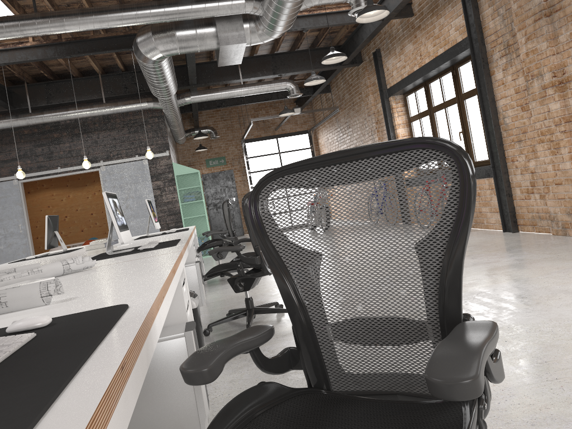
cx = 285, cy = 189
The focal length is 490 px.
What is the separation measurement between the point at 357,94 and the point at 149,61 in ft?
20.4

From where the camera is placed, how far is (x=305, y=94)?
13.5 m

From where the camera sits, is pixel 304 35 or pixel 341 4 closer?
pixel 341 4

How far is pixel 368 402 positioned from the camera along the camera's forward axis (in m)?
1.22

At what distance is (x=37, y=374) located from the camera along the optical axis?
0.81m

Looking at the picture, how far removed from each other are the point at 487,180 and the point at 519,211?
74 centimetres

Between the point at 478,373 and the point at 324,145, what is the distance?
14.7m

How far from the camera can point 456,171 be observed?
108cm

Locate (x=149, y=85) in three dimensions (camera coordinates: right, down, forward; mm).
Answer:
(-2161, -1657, 7862)

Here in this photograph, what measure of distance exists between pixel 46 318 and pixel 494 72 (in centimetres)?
640

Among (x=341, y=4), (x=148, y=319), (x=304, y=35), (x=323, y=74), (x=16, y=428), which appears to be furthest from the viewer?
(x=323, y=74)

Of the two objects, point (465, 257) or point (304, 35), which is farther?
point (304, 35)

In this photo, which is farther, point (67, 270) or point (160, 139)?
point (160, 139)

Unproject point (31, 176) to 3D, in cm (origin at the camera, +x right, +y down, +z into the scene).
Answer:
(-509, -26, 988)

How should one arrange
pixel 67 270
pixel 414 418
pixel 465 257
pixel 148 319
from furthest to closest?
pixel 465 257, pixel 67 270, pixel 148 319, pixel 414 418

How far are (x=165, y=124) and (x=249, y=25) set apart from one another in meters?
4.69

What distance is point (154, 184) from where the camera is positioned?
10.3 metres

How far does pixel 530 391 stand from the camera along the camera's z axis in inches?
82.2

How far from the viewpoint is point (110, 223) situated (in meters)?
3.88

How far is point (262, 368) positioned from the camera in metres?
1.25

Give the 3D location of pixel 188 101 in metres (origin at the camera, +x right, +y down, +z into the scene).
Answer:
(-1.95, -1.75, 9.92)

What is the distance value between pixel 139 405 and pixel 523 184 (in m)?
5.50

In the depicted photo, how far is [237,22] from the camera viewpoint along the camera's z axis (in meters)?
6.01
